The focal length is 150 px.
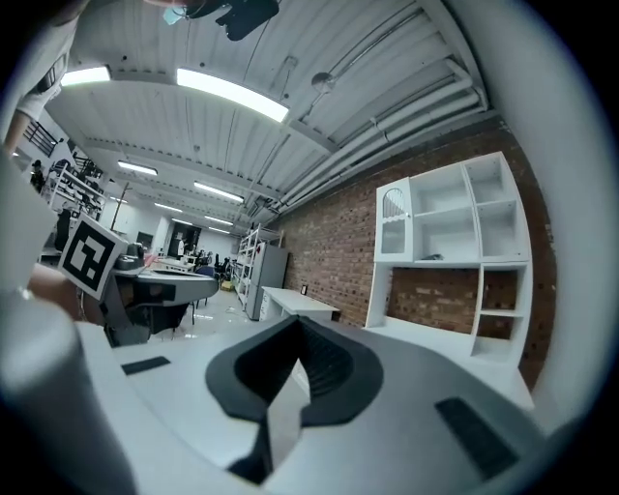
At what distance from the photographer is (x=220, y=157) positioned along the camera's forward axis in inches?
91.54

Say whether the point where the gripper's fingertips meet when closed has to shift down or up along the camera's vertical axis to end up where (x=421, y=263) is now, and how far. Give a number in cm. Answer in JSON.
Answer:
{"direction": "down", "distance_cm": 6.3}

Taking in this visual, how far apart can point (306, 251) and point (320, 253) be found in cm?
41.3

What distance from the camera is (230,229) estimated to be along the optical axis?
520.8cm

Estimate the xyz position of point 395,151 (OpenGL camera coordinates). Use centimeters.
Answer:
(108.7, 110.5, -136.2)

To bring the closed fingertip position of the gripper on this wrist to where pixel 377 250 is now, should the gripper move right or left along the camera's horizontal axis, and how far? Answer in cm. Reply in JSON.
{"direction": "right", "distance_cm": 59.3}

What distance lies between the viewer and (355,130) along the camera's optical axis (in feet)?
5.047

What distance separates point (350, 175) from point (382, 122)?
0.958 m

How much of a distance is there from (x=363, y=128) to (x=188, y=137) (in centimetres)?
277.5

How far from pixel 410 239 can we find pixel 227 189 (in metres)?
4.102

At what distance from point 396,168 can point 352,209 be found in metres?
0.726

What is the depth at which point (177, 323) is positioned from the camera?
6.47 inches

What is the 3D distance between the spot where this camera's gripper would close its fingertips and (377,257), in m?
1.108

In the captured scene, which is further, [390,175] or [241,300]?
[241,300]

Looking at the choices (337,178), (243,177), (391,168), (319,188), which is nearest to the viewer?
(391,168)

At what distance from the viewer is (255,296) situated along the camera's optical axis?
8.471 feet

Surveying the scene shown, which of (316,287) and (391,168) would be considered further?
(316,287)

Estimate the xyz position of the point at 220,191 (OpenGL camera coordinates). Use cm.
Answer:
(-187.0, 122.5, -296.2)

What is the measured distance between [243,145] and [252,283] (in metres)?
2.554

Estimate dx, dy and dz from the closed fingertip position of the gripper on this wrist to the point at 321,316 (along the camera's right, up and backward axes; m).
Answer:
(0.216, -0.714, -1.364)

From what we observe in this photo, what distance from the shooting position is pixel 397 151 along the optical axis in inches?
53.20

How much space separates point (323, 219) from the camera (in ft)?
7.728

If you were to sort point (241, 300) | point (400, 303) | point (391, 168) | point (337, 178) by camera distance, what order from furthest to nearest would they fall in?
point (241, 300) → point (337, 178) → point (391, 168) → point (400, 303)

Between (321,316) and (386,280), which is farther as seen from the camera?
(321,316)

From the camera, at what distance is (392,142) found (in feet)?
4.115

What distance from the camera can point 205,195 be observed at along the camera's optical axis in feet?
13.264

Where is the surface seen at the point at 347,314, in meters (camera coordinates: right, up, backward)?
(0.511, -0.778, -1.509)
